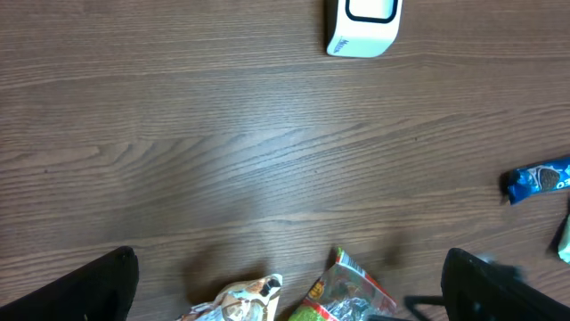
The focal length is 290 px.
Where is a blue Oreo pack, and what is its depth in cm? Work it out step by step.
Location: (545, 177)
Edge pixels: (535, 165), (543, 191)
Size in the image = sqrt((543 - 535)**2 + (191 - 165)**2) = 27 px
True size ~ 4.5 cm
Distance from the camera = focal length * true size / size in the image = 290 * 4.5 / 27 = 48.3 cm
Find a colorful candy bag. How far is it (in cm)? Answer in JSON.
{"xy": [347, 298], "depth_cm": 41.0}
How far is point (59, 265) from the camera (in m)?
0.35
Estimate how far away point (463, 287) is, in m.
0.08
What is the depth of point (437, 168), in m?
0.46
